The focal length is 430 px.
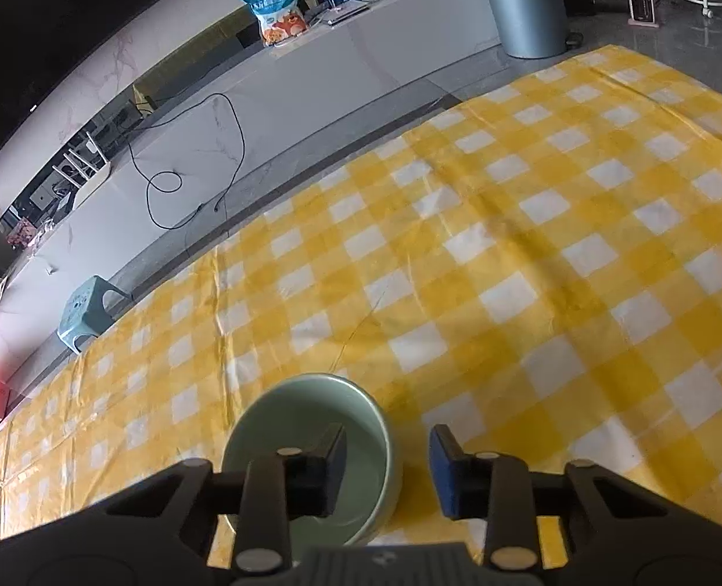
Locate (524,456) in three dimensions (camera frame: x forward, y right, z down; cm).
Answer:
(20.7, 8.6, 8.5)

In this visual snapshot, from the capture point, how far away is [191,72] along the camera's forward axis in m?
1.408

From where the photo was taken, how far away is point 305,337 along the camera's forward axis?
1.056 ft

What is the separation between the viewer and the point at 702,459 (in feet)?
0.522

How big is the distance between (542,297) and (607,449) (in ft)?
0.342

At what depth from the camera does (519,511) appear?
6.6 cm

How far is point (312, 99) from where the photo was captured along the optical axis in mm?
1353

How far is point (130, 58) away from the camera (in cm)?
125.8

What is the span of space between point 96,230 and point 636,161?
1614 mm

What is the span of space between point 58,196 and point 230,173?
79.7 centimetres

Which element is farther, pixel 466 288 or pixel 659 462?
pixel 466 288

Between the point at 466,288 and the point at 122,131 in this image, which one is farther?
the point at 122,131

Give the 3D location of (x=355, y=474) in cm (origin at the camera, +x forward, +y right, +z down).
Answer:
(23.4, -0.4, 10.4)

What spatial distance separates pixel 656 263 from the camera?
0.770ft

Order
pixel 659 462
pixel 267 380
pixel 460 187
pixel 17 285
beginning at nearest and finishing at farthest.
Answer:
pixel 659 462 → pixel 267 380 → pixel 460 187 → pixel 17 285

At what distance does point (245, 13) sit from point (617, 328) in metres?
1.633

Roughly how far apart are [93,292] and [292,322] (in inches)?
46.27

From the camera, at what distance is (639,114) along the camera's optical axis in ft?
1.046

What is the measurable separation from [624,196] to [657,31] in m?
1.554

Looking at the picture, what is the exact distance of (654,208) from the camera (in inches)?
10.16

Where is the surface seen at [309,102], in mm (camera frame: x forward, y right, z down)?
(1357, -178, -640)

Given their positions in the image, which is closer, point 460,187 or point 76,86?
point 460,187

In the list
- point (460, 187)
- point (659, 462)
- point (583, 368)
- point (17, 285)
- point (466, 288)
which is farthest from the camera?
point (17, 285)
